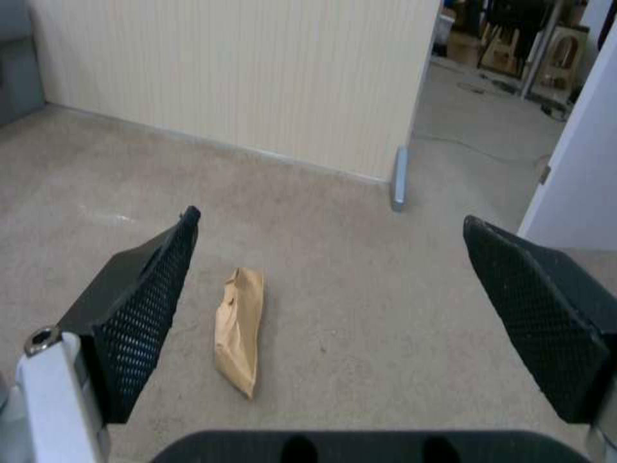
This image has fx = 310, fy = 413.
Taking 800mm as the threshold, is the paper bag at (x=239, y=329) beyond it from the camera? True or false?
False

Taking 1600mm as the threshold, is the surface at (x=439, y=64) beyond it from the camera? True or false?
True

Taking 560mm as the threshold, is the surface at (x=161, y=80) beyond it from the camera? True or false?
True

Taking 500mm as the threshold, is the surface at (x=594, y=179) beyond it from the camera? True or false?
True

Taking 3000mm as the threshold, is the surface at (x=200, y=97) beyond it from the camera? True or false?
False

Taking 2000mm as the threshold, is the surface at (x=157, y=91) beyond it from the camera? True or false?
False

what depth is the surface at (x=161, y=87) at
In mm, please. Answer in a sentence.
From where the picture was taken, the surface at (x=161, y=87) is about 1027mm away.

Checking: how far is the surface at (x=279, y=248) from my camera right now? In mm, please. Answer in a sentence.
The distance from the camera to the surface at (x=279, y=248) is 770mm.

